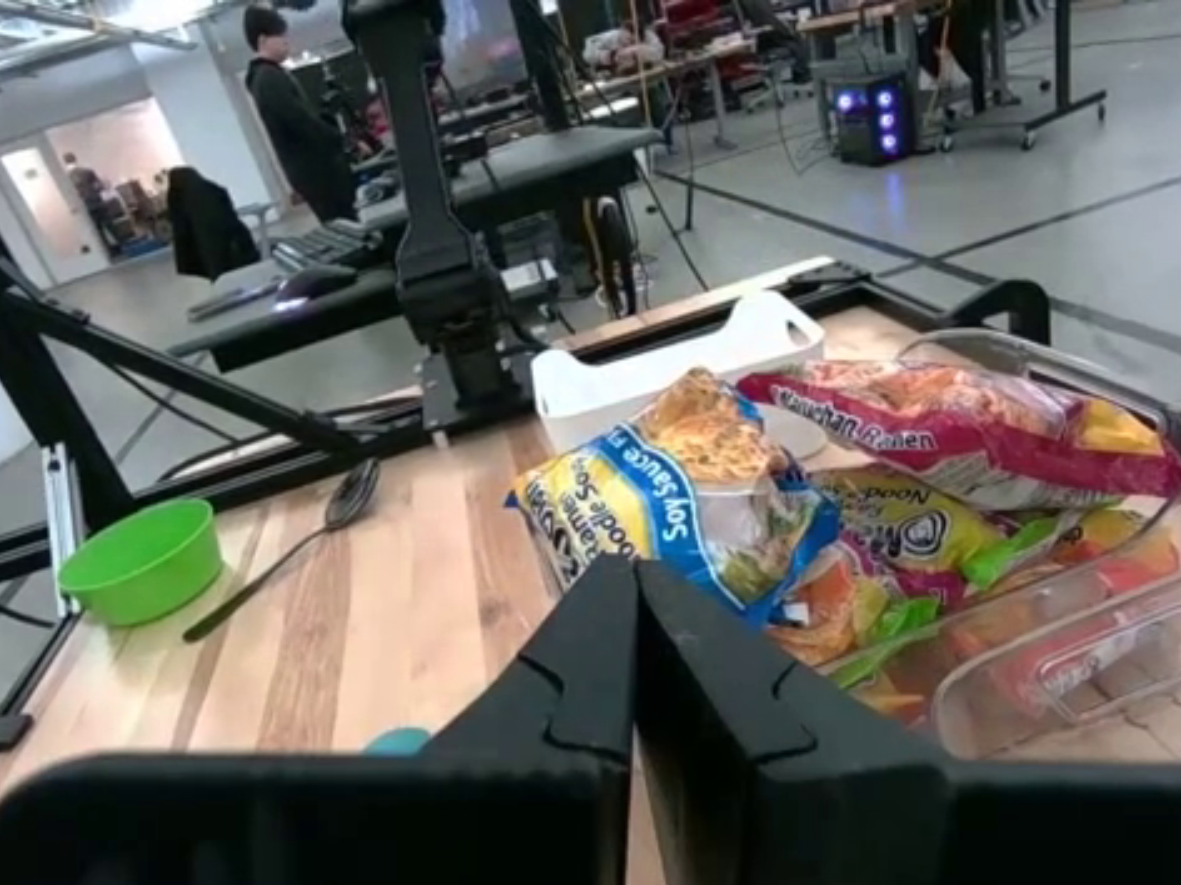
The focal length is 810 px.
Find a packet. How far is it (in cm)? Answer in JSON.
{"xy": [1017, 446], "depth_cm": 28.0}
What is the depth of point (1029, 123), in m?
4.288
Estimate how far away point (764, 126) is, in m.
6.159
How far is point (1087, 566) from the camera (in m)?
0.302
